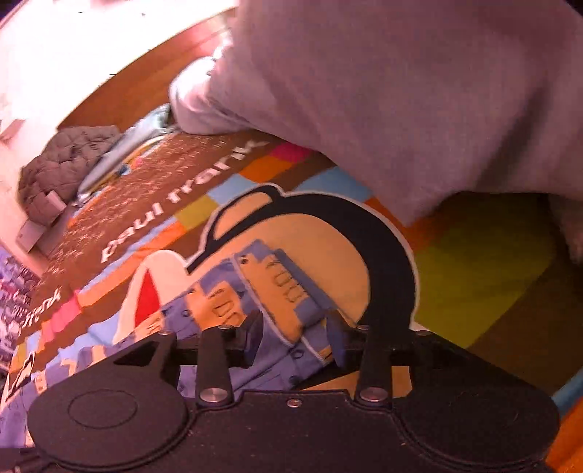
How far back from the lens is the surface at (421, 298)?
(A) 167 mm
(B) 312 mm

(A)

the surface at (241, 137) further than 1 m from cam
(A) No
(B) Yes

(A)

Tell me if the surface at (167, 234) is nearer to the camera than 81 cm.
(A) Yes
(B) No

(A)

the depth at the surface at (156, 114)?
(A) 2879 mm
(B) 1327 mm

(B)

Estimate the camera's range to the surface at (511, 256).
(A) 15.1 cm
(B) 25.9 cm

(A)

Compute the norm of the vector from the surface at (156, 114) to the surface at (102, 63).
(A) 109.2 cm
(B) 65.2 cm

(B)

